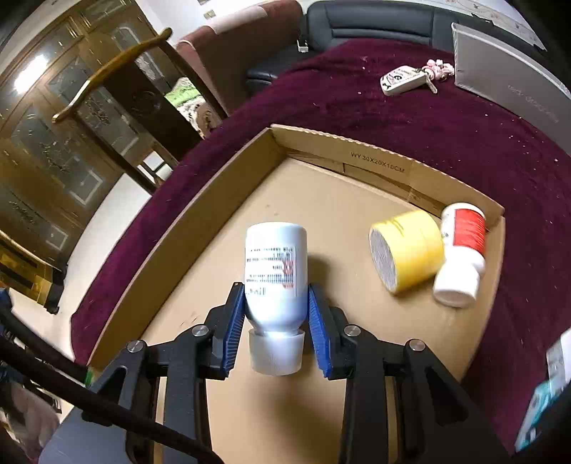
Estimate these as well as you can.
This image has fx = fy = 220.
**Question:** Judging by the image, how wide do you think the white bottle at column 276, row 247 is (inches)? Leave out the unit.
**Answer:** 1.2

